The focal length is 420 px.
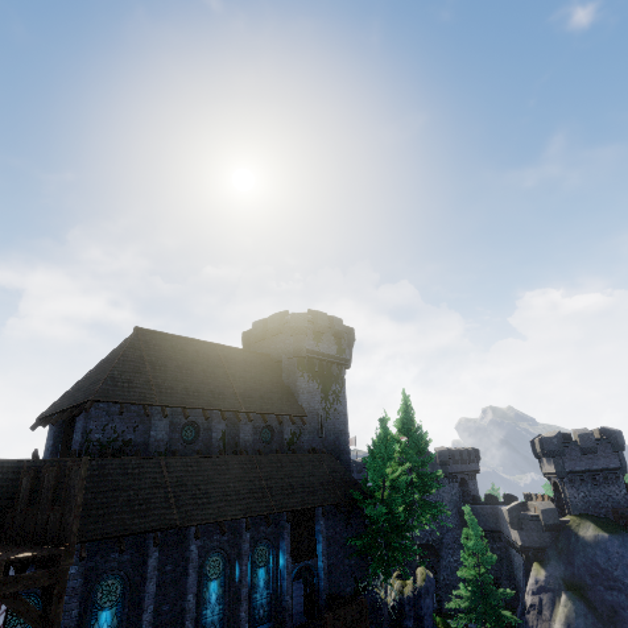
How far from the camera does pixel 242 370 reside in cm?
3235

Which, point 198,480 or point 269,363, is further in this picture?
point 269,363

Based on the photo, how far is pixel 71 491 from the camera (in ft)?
41.0

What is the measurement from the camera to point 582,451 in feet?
121

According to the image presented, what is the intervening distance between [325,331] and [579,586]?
92.3ft

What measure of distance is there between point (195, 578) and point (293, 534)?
6777mm

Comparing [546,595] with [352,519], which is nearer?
[352,519]

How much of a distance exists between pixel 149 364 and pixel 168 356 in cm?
173

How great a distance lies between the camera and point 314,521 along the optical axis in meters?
27.2

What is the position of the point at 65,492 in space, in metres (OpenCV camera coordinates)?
(-6.90, 5.06, 12.67)

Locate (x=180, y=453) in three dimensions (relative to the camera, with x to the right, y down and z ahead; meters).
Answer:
(-7.57, 8.10, 25.33)

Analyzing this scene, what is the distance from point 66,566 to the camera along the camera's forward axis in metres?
11.5

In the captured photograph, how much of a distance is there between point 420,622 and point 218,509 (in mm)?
16858

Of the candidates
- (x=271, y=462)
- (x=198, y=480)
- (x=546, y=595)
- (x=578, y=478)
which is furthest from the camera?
(x=578, y=478)

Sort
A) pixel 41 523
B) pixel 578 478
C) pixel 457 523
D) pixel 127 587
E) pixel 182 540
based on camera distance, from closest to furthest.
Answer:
pixel 41 523 < pixel 127 587 < pixel 182 540 < pixel 578 478 < pixel 457 523

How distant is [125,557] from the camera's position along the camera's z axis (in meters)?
19.1

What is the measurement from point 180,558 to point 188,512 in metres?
1.92

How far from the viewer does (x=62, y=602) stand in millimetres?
11318

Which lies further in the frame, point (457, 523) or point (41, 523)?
point (457, 523)

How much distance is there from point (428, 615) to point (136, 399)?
77.5 feet

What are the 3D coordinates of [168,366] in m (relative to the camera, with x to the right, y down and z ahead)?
(-9.08, 3.41, 27.69)

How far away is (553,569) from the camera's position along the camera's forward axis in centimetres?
3407

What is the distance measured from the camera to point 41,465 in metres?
19.1
